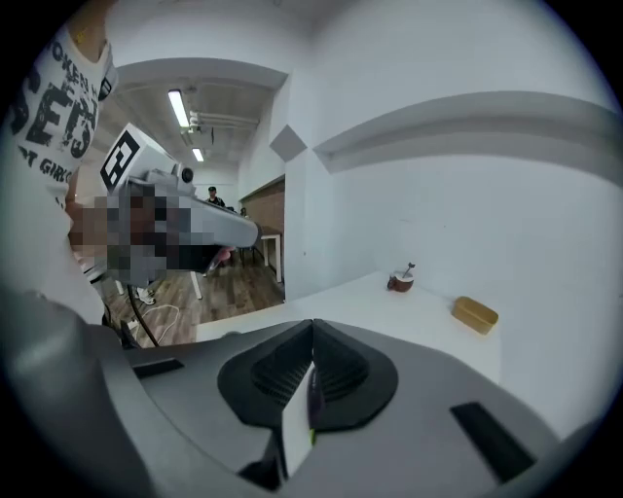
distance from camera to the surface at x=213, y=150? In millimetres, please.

~4114 millimetres

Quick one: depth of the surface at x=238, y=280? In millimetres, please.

~2222 millimetres

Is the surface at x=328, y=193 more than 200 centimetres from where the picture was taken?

no

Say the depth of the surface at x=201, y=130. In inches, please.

~95.5 inches

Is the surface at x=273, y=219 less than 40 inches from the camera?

no

